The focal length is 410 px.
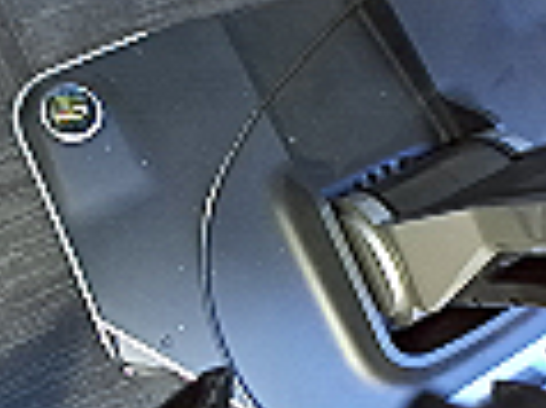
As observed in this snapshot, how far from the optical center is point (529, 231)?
0.694 ft

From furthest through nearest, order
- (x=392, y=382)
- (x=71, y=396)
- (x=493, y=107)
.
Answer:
(x=71, y=396)
(x=493, y=107)
(x=392, y=382)

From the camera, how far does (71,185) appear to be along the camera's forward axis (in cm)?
38.5

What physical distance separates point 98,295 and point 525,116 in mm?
492

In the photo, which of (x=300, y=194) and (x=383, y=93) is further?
(x=383, y=93)

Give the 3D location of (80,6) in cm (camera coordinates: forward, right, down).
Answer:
(66.9, -30.8, -31.6)

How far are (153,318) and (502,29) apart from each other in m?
0.51

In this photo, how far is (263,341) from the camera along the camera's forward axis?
0.38m

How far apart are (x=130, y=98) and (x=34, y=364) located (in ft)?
1.50

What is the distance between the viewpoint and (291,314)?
0.39 m

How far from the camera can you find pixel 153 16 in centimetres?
69.2

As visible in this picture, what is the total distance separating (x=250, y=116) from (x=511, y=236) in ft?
0.90

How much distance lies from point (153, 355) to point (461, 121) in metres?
0.40

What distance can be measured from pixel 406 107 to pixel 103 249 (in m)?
0.36

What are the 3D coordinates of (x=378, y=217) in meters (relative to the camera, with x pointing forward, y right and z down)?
(0.328, 0.085, 0.011)

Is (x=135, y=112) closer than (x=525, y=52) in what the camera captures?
Yes

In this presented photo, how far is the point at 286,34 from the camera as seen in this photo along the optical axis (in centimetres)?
49.2

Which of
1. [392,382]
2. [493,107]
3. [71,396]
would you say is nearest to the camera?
[392,382]

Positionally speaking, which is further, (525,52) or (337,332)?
(525,52)

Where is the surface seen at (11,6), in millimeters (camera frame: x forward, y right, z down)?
(649, -403, -305)

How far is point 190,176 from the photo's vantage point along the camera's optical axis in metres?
0.40

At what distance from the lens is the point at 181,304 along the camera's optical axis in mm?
380

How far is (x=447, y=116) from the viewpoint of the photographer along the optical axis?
459 millimetres
